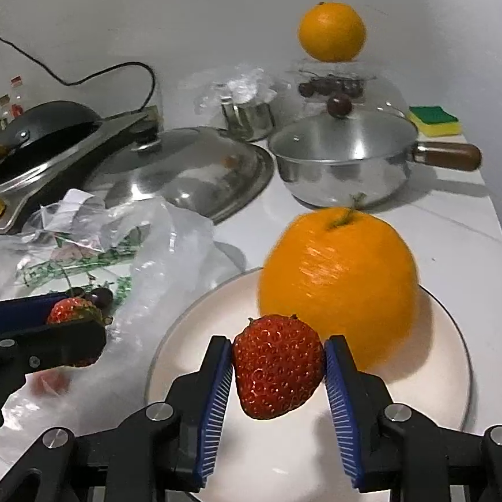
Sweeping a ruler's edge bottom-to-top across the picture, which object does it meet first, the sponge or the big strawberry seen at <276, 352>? The big strawberry.
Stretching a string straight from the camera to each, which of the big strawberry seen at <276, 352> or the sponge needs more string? The sponge.
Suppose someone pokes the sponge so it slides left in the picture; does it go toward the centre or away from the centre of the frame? Toward the centre.
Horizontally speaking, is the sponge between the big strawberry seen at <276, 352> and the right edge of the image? Yes.
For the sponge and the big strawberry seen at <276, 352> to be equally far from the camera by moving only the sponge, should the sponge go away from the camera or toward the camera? Toward the camera.
